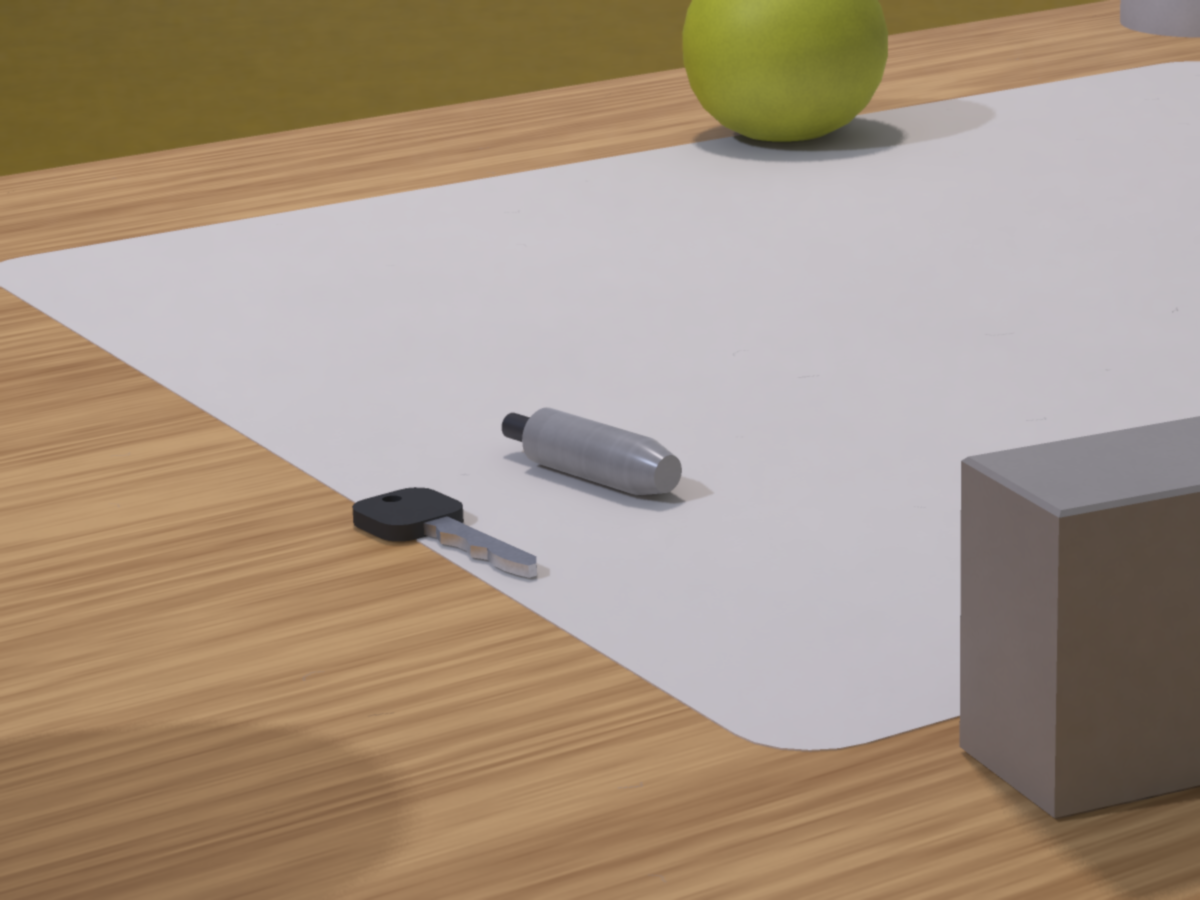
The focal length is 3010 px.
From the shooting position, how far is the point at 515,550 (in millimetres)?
569

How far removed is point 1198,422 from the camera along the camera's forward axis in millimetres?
480

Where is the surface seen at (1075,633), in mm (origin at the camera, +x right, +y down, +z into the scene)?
(71, 27, 450)

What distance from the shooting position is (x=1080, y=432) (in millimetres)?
634

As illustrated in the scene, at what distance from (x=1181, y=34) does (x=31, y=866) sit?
67.5 centimetres

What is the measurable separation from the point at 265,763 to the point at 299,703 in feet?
0.080

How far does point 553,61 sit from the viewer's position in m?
4.161

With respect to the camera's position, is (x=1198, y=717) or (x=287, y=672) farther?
(x=287, y=672)

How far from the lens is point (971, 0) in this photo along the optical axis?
4492 millimetres

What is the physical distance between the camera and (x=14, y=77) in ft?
13.722

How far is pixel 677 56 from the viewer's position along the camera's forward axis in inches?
163.97

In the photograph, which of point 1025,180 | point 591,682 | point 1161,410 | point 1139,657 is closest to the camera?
point 1139,657

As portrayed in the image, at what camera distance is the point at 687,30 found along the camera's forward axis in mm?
889

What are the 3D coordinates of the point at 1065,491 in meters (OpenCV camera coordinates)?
(0.070, 0.006, 0.451)

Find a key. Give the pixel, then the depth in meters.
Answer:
(438, 522), 0.586 meters

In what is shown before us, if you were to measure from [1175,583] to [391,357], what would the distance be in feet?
0.937

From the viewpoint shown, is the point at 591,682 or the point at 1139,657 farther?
the point at 591,682

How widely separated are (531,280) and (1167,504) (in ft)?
1.091
